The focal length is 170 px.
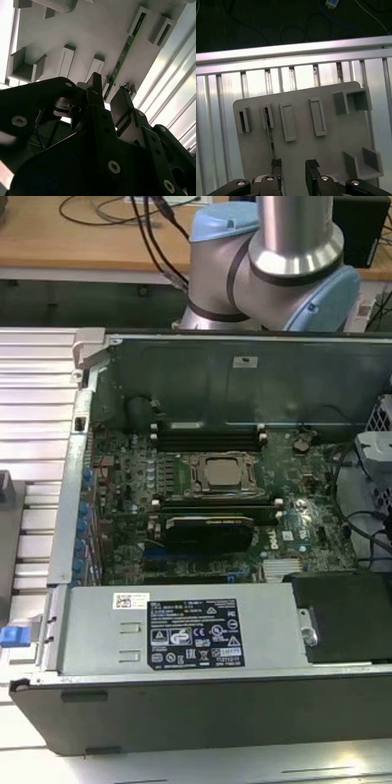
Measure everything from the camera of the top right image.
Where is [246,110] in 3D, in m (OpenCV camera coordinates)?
(-0.070, 0.018, 0.243)

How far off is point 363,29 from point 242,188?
1.317 m

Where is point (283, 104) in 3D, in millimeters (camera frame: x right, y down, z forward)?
(-16, 9, 258)

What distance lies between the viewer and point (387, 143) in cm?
28.8

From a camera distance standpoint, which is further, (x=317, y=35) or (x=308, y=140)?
(x=317, y=35)

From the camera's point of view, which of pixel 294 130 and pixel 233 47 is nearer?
pixel 294 130

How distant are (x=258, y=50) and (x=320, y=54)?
10.3 cm

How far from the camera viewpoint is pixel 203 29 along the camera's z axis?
108.7 cm

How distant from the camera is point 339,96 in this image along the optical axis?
0.836 ft

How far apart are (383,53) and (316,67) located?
11.8 centimetres

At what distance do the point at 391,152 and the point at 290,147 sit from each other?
0.172 meters

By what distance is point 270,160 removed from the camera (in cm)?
26.1

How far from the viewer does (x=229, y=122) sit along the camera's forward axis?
266mm

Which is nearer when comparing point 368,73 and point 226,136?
point 226,136

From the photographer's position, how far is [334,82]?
11.24 inches

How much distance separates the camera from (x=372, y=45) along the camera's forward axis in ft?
0.974

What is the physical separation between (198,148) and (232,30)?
1.028 metres

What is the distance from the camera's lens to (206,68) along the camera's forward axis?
0.875ft

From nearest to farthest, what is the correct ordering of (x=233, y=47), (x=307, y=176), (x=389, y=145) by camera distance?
(x=307, y=176) < (x=389, y=145) < (x=233, y=47)

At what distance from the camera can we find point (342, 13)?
118.2 centimetres

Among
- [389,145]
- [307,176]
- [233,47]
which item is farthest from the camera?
[233,47]

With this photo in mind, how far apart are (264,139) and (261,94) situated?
2.89 inches

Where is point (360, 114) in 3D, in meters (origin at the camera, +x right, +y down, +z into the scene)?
(0.108, 0.027, 0.281)
